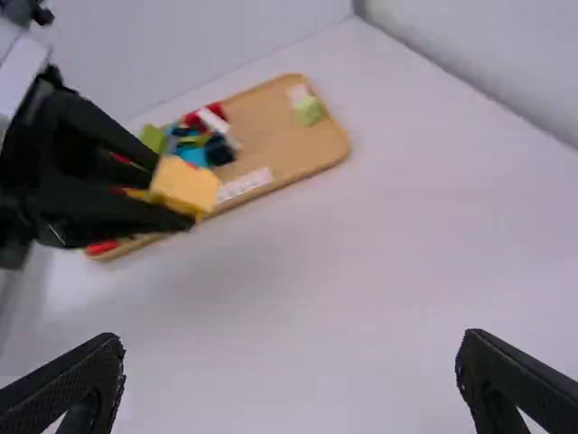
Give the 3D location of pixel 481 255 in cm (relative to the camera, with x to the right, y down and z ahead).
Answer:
(17.1, 3.0, 31.4)

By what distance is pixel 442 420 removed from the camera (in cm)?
24.4

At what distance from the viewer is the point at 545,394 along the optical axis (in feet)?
0.207

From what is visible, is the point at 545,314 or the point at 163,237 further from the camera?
the point at 163,237

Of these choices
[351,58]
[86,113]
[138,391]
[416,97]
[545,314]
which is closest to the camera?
[86,113]

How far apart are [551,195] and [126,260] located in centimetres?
47.6

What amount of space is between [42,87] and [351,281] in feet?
0.896

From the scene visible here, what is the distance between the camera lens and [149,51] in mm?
657

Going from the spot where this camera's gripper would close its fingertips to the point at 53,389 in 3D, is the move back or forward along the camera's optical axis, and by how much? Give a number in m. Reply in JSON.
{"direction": "back", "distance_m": 0.027}

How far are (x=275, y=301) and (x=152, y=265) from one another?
0.176 m

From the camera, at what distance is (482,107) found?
17.28 inches

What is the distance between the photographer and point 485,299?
288 mm

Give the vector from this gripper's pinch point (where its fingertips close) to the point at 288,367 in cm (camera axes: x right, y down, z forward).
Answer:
(-0.2, 8.9, 20.6)

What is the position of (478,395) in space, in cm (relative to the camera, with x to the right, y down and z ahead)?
(4.6, 4.2, 8.5)

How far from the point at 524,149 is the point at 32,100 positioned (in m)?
0.431

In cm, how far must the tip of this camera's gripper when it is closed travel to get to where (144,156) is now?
14.9

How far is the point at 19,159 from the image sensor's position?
0.165 m

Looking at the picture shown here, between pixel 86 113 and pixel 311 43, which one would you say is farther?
pixel 311 43

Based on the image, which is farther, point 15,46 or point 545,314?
point 545,314

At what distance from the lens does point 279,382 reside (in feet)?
0.968

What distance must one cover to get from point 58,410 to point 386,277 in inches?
11.49

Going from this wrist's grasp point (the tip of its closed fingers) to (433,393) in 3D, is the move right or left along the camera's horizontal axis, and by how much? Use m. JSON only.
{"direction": "right", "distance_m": 0.104}

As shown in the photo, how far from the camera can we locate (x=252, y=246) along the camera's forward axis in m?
0.402

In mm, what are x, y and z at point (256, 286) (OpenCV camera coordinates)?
(-34, 67, 365)

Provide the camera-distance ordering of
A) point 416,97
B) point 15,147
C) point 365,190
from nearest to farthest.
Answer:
1. point 15,147
2. point 365,190
3. point 416,97

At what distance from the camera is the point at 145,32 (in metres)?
0.634

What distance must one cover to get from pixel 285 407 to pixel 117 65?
2.161ft
